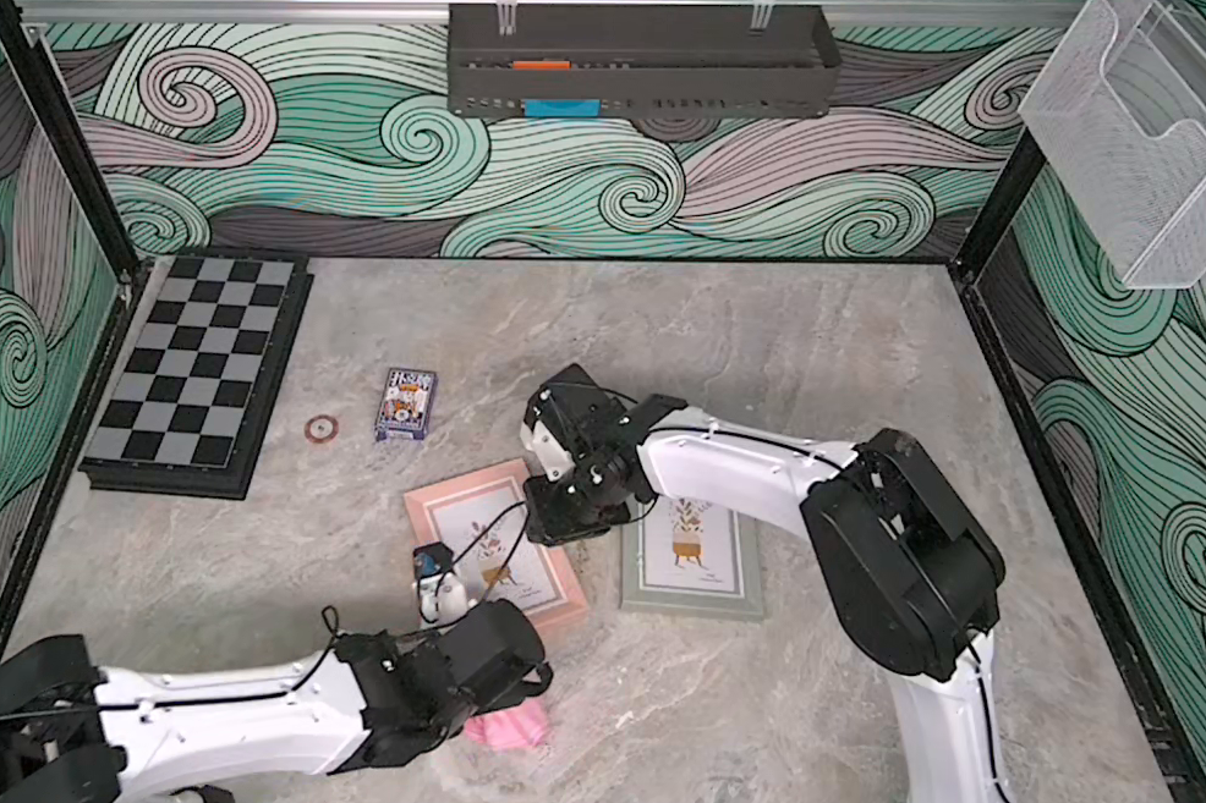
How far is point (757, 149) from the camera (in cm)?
114.8
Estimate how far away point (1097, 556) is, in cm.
100.5
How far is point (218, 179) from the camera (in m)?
1.16
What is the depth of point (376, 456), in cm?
104.1
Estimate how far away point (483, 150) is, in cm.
115.0
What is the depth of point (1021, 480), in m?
1.02
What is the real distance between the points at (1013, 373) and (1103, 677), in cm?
42.8
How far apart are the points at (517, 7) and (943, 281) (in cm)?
70.0
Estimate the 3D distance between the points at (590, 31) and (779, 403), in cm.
49.7
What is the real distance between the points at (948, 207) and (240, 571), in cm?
101.8
